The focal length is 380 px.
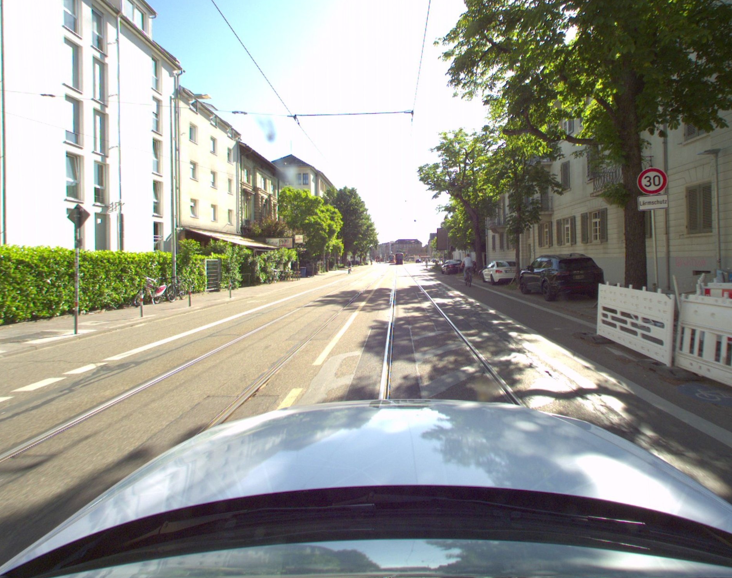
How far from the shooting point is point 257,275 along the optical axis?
27.0 meters

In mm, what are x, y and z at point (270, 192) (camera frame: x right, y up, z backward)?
(-11568, 11773, -46490)

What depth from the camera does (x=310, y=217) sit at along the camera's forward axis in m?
41.4

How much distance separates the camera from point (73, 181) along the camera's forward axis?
63.1ft

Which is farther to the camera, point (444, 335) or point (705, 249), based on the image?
point (705, 249)

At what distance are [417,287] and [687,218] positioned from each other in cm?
1190

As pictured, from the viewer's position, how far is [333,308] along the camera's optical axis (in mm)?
12222

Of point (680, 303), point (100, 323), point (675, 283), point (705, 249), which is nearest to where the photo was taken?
point (680, 303)

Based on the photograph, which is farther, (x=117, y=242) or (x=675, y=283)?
(x=117, y=242)

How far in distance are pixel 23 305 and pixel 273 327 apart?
6984mm

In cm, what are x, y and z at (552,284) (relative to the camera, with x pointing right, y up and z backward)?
(635, 15, -1237)

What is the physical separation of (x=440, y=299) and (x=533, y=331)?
21.6 ft

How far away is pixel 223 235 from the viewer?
32115 mm

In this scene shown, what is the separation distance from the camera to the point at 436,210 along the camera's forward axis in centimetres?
4381

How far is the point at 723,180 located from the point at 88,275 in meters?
20.1

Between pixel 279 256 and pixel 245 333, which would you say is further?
pixel 279 256

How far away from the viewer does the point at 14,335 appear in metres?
9.28

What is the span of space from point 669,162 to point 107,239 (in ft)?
88.0

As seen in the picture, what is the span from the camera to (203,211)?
31.0 metres

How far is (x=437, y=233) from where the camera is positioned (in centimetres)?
5208

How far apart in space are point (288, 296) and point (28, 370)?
11.1m

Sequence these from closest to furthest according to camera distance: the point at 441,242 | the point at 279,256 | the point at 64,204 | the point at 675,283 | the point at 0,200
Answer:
the point at 675,283 → the point at 0,200 → the point at 64,204 → the point at 279,256 → the point at 441,242

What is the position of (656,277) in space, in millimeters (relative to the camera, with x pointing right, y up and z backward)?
(11756, 434, -14359)
